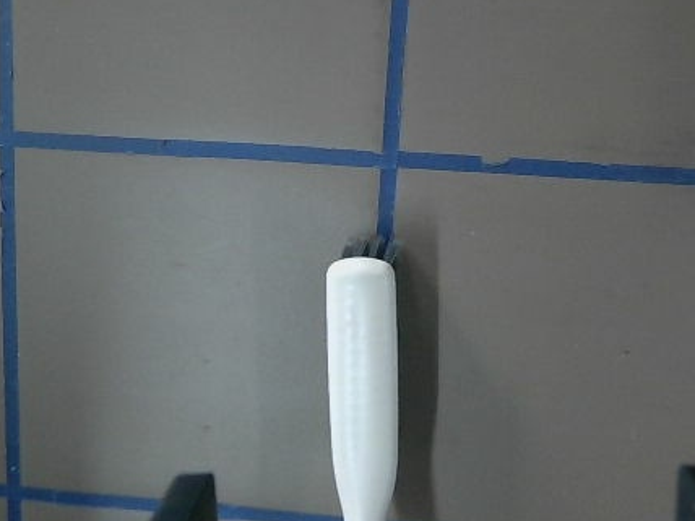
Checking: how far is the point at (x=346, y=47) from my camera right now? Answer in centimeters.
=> 43.1 cm
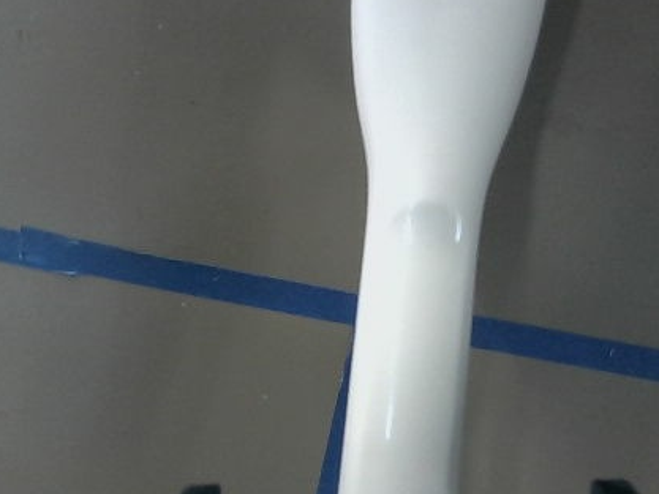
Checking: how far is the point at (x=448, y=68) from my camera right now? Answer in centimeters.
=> 13.7 cm
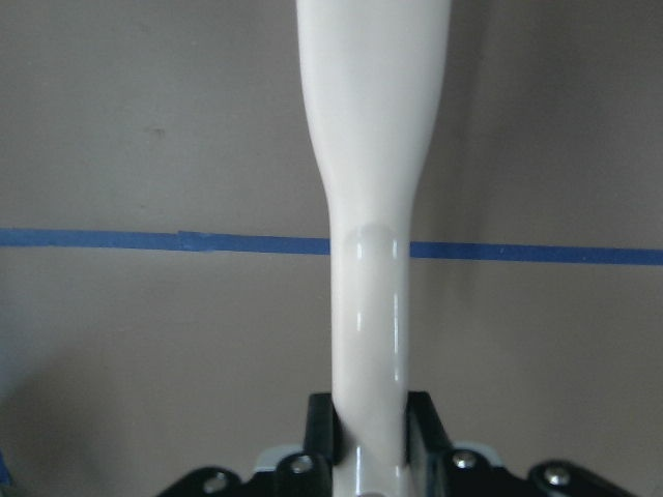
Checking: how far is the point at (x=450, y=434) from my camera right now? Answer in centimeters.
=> 31.8 cm
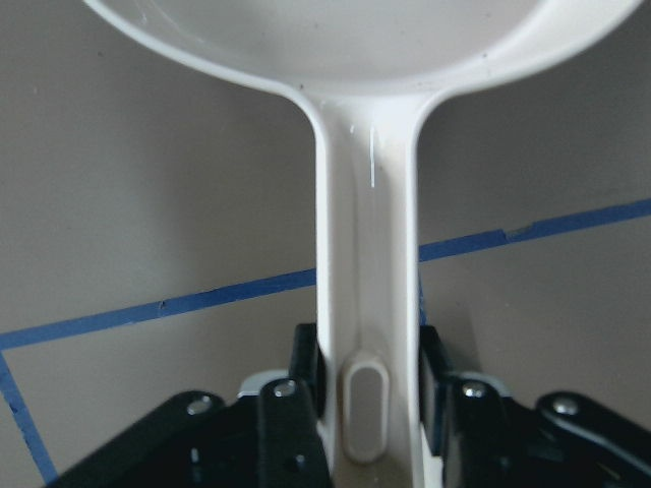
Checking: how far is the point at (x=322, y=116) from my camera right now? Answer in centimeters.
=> 15.4 cm
